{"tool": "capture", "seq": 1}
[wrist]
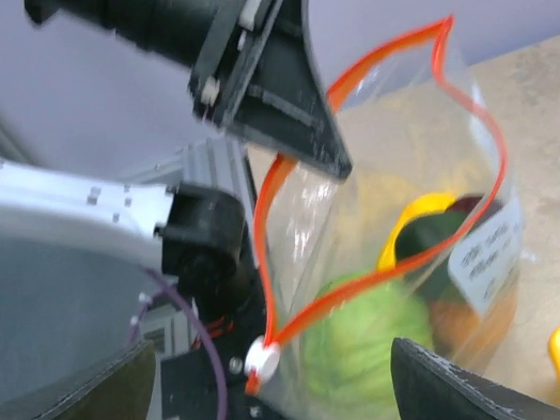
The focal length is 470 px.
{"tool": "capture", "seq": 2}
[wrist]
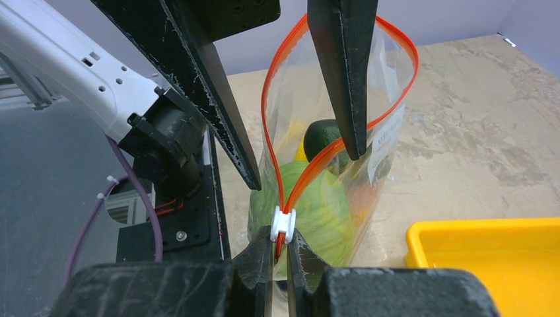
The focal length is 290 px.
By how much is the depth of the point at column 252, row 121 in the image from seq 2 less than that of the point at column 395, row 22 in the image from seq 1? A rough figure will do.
13cm

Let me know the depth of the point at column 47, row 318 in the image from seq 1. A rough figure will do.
56cm

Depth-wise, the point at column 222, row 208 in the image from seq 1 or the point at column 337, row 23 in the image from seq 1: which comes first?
the point at column 222, row 208 in the image from seq 1

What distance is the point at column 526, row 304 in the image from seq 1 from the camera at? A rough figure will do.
42cm

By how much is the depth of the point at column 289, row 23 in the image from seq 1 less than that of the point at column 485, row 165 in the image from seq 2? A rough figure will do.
19cm

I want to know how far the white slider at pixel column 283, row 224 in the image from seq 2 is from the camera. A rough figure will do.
12cm

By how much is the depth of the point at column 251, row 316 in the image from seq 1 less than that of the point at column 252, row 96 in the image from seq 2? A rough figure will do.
8cm

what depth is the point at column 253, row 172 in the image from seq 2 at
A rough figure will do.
12cm

